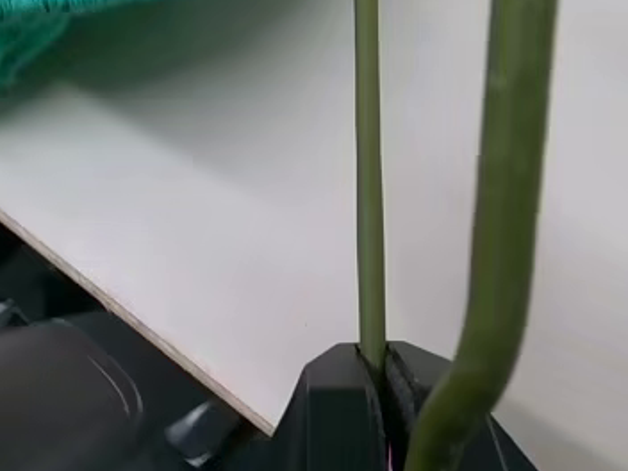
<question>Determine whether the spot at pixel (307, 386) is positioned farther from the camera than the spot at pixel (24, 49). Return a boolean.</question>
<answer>false</answer>
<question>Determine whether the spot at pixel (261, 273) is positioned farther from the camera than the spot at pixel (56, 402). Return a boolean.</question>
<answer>false</answer>
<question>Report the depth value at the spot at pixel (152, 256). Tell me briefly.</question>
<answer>Its depth is about 15.7 centimetres.</answer>
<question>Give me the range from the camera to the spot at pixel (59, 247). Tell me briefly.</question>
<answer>Close to 16.0 centimetres.</answer>
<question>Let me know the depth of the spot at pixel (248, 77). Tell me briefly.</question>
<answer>Depth: 16.6 centimetres.</answer>
